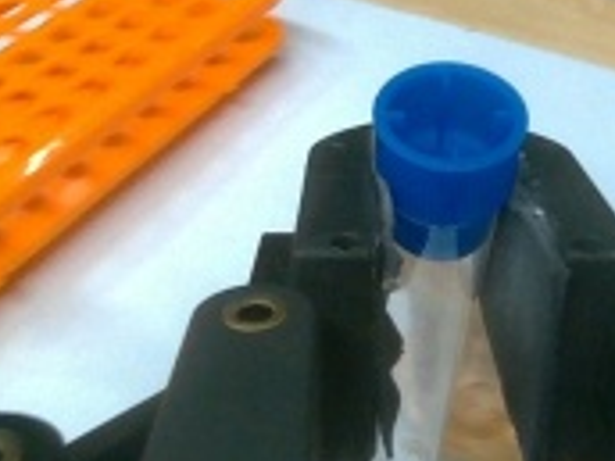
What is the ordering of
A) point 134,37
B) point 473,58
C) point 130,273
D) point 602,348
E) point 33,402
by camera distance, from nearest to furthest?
1. point 602,348
2. point 33,402
3. point 130,273
4. point 134,37
5. point 473,58

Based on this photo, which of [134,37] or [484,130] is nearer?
[484,130]

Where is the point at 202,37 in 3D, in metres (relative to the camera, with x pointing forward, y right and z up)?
(0.340, -0.046, 0.086)

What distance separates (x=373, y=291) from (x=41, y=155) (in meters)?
0.252

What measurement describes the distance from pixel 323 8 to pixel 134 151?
0.154 meters

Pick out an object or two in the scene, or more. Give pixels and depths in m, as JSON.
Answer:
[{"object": "blue cap", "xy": [448, 148], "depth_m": 0.076}]

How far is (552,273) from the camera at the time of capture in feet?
0.225

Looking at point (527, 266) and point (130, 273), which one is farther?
point (130, 273)

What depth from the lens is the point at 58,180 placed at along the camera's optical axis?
0.323 meters

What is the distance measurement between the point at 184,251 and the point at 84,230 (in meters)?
0.048

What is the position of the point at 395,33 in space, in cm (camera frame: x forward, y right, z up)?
(40.2, 4.7, 10.5)

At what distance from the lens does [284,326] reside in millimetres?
64

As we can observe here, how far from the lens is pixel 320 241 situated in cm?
7.0

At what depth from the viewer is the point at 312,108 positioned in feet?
1.207

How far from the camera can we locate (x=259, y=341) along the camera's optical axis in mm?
63

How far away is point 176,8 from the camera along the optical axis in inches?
14.01

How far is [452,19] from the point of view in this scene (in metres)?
0.439

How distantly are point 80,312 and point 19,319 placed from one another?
2.3 centimetres
